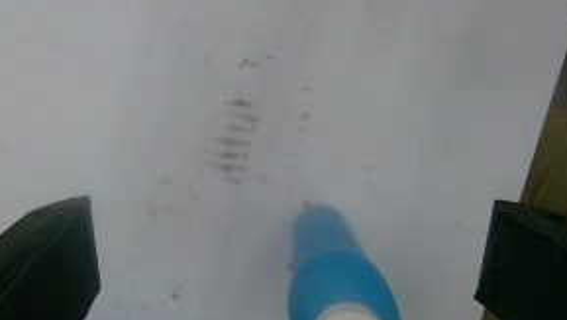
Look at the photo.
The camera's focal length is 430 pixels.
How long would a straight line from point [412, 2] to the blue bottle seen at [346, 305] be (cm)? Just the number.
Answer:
26.6
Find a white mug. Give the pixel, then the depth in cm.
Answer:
White mug not visible.
